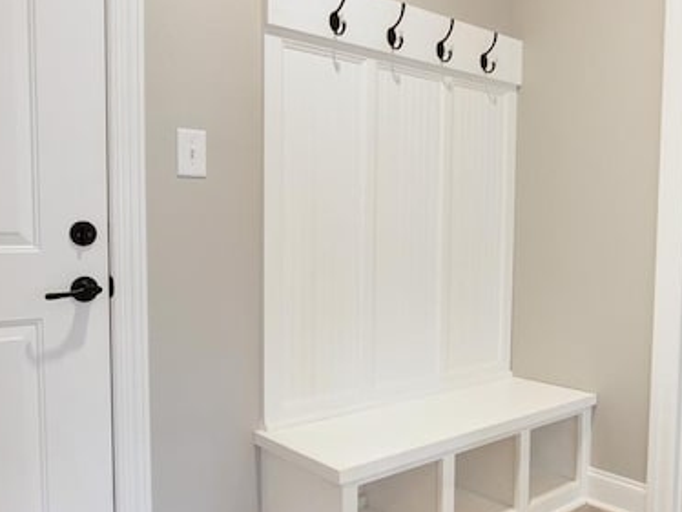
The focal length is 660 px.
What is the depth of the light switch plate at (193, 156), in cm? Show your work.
Endpoints: (192, 128), (192, 178)
Actual span ≈ 13.6 cm
Span in pixels = 178 − 128 = 50 px
Depth = focal length × actual span / span in pixels = 660 × 13.6 / 50 = 179.5 cm
